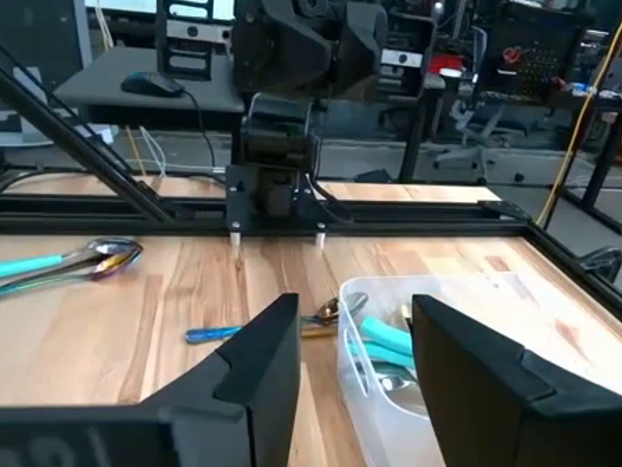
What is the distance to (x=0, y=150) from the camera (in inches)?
64.54

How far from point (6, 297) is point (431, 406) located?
456mm

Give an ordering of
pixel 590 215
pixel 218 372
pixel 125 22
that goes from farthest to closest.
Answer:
pixel 590 215, pixel 125 22, pixel 218 372

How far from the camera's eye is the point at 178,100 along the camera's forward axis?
0.88 m

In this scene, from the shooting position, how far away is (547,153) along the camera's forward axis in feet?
11.52

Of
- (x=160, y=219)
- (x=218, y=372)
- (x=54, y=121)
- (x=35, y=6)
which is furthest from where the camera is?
(x=35, y=6)

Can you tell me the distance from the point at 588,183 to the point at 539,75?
1.37 meters

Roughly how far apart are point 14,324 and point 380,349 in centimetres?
31.8

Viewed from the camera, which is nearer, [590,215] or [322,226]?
[322,226]

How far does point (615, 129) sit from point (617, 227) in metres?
0.63

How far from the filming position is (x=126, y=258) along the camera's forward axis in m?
0.49

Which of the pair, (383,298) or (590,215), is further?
(590,215)

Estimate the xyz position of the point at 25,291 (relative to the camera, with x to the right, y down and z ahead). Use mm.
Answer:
(-275, 56, 435)

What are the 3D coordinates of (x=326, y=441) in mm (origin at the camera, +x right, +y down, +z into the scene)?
(11, 150, 325)

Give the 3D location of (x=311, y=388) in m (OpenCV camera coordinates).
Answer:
(0.000, 0.127, 0.367)

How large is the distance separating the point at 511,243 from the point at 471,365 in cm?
61.9

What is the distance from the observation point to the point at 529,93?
2.12m

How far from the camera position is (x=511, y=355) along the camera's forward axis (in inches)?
2.84

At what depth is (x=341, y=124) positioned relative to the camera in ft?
11.48

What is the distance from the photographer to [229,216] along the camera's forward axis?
1.834 ft

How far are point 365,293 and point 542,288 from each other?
26.5 centimetres

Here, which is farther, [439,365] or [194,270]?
[194,270]

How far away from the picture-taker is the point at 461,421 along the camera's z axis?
77 mm
